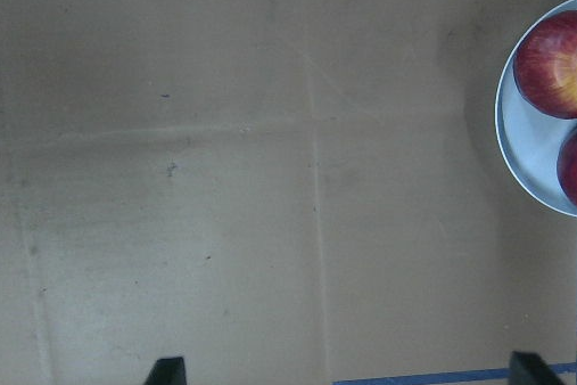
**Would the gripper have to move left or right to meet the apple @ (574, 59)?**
Right.

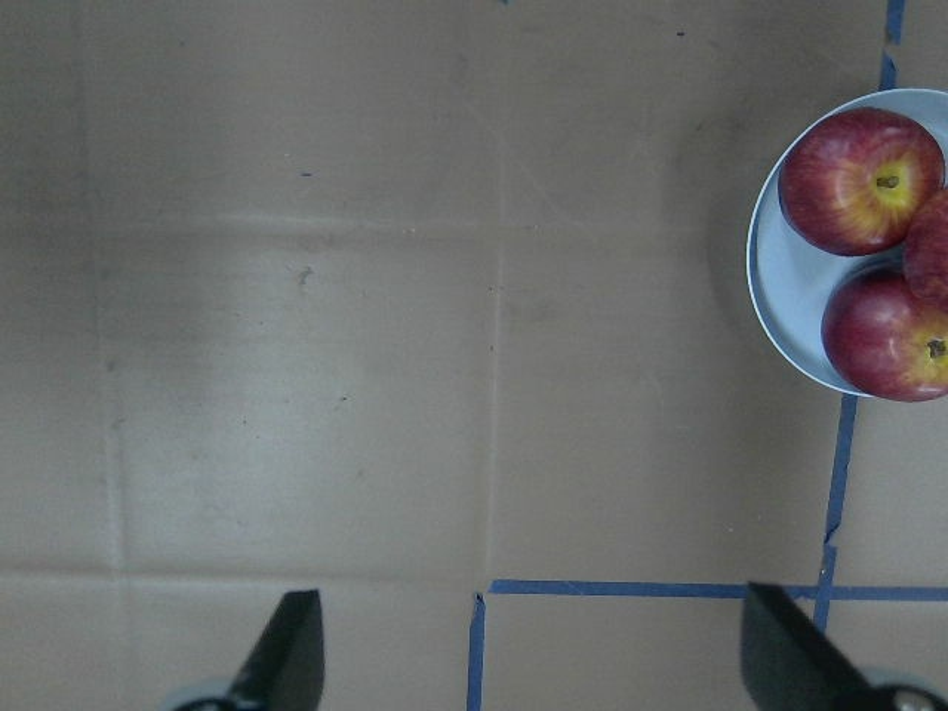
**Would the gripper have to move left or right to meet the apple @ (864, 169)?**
Right.

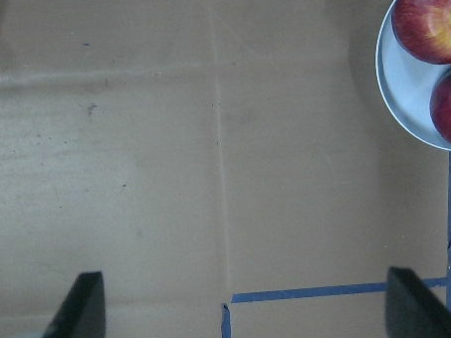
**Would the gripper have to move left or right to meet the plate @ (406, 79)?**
Right.

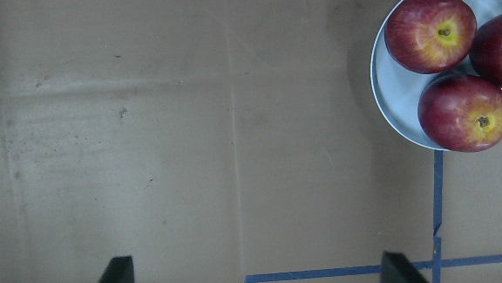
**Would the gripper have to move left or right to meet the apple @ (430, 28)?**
Right.

